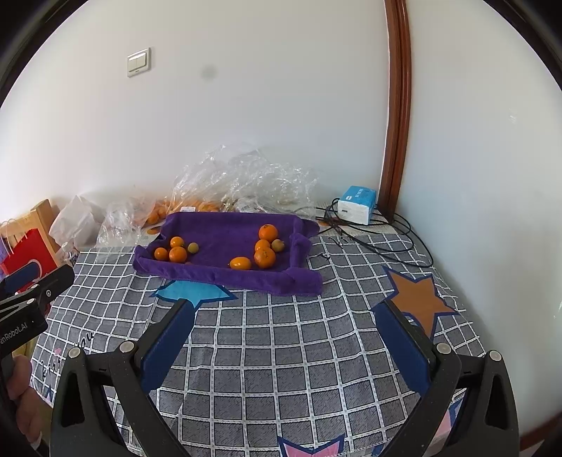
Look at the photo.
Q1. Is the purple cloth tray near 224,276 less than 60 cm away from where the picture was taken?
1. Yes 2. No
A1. 1

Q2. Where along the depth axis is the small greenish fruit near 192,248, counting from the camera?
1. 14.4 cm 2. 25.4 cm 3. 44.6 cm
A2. 3

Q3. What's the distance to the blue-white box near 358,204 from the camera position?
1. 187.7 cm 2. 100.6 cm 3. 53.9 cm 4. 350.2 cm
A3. 3

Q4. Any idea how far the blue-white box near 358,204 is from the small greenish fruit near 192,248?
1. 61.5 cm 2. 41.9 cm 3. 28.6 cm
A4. 2

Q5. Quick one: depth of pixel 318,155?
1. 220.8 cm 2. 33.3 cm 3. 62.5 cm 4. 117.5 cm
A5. 3

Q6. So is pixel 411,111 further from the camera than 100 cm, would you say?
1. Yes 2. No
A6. 2

